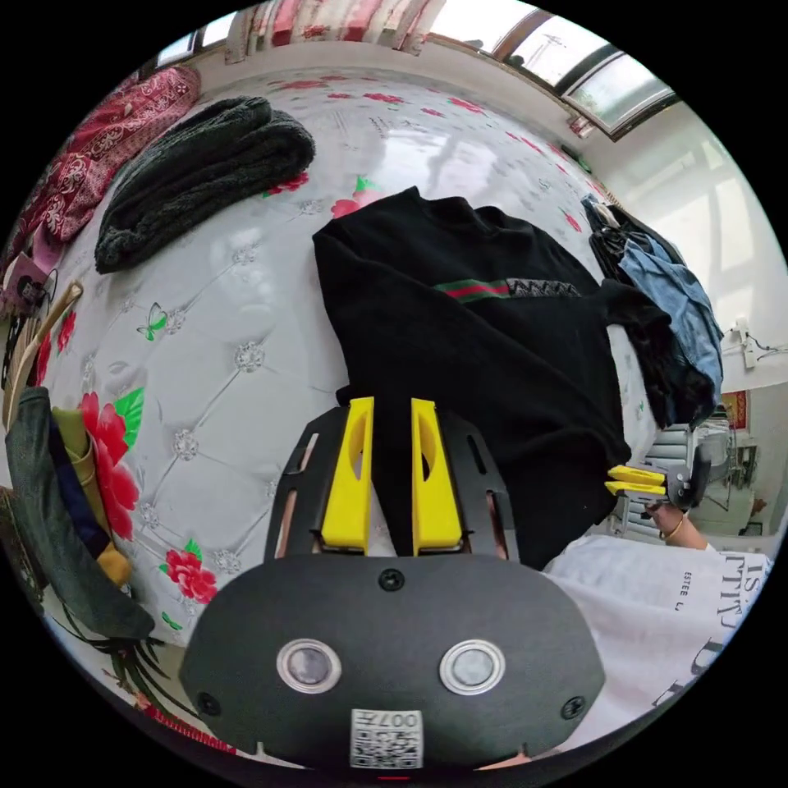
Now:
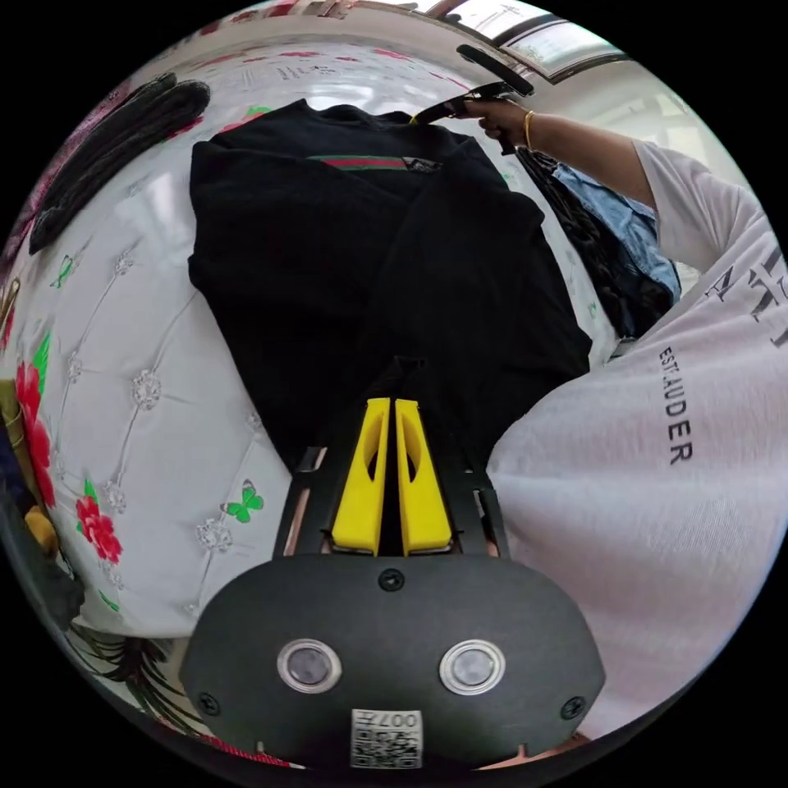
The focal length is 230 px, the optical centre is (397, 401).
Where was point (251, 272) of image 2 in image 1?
[397, 426]
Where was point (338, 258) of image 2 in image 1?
[461, 416]
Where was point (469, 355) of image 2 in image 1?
[535, 485]
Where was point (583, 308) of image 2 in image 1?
[631, 412]
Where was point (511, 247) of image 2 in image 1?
[583, 377]
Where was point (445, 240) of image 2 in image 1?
[535, 385]
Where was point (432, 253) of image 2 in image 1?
[525, 401]
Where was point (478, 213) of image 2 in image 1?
[563, 345]
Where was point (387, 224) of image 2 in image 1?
[497, 376]
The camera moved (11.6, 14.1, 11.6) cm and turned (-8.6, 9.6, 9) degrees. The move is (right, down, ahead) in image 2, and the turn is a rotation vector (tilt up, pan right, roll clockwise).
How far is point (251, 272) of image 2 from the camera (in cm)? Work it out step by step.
Same point in image 1: (397, 426)
Lens distortion: too large to triangulate
Depth ≈ 21.1 cm
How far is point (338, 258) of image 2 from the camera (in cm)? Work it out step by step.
Same point in image 1: (461, 416)
Lens distortion: too large to triangulate
Depth ≈ 25.9 cm
